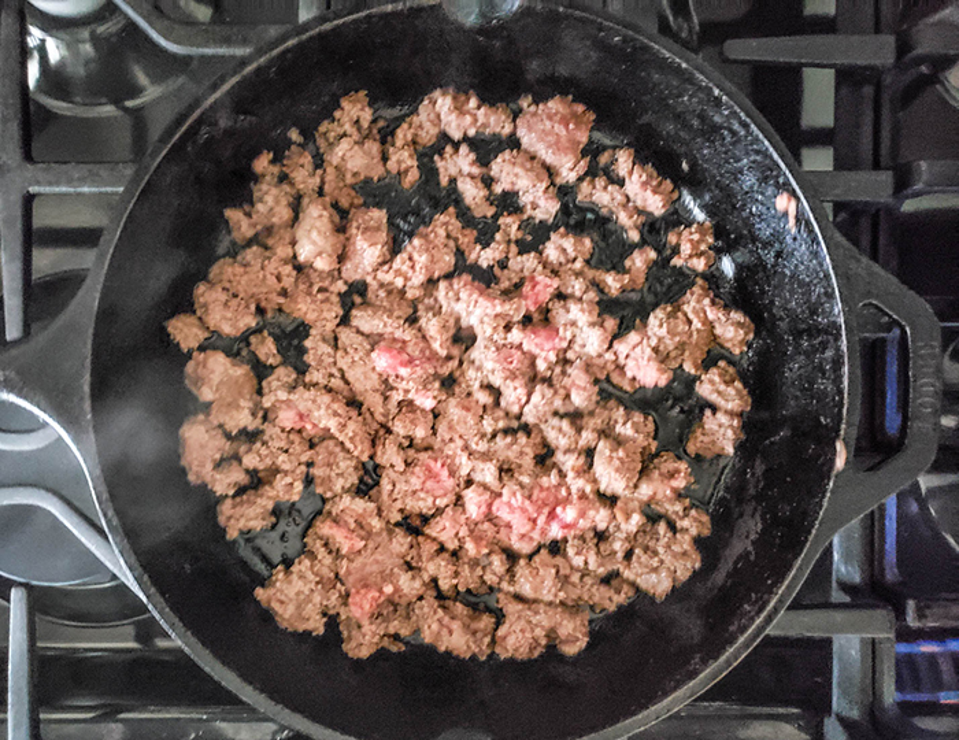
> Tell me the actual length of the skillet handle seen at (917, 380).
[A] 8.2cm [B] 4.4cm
[A]
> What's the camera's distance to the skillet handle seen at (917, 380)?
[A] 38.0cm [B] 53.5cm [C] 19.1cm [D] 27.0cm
[A]
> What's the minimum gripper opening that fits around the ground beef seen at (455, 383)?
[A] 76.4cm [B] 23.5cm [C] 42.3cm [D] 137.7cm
[B]
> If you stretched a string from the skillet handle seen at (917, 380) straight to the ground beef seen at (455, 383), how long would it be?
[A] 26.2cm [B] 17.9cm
[B]
